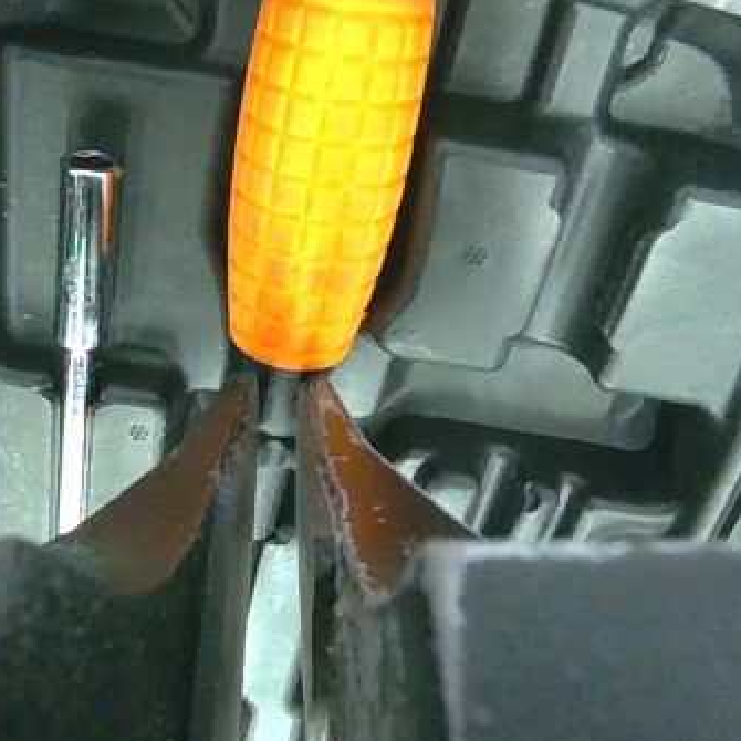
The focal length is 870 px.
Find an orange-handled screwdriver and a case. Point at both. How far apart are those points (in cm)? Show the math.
Orange-handled screwdriver: at (332, 94), depth: about 11.9 cm
Case: at (662, 171), depth: about 13.7 cm
Difference across the image: about 5.4 cm
Depth difference = 13.7 - 11.9 = 1.8 cm
Distance = sqrt(difference across the image^2 + depth difference^2) = sqrt(5.4^2 + 1.8^2) = 5.7 cm
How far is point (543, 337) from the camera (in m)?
0.160
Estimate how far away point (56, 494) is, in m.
0.166
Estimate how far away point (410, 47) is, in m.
0.119
